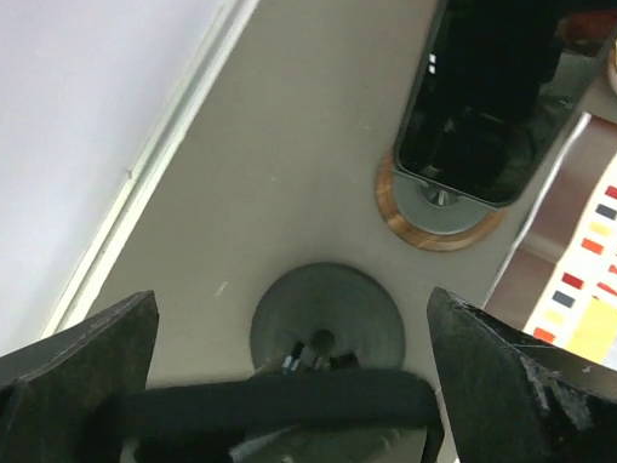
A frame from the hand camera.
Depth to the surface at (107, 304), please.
~37.8 centimeters
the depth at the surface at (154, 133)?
~41.4 centimeters
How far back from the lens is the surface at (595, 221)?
~33.2 centimeters
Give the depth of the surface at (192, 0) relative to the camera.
~38.8 centimeters
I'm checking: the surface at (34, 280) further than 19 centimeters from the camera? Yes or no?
Yes
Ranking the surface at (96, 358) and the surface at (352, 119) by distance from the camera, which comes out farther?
The surface at (352, 119)
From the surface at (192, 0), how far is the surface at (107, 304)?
~25.9 centimeters
